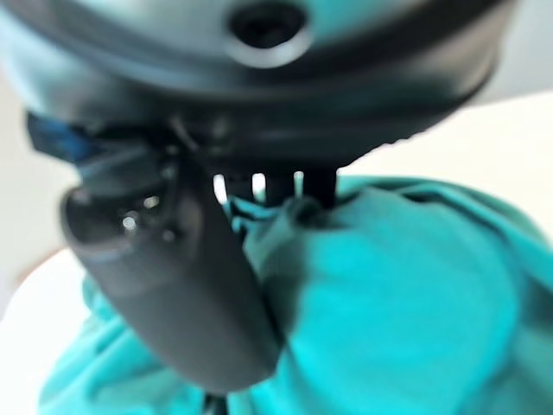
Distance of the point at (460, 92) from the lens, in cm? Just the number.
6.0
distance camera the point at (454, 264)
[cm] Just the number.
8.6
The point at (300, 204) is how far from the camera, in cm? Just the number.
9.2
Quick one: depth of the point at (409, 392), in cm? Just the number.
7.6
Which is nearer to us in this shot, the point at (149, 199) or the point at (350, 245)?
point at (149, 199)
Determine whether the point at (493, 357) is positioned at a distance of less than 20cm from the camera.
yes
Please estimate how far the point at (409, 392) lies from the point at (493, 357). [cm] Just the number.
2.8
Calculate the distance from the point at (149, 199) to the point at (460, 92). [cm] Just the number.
7.5
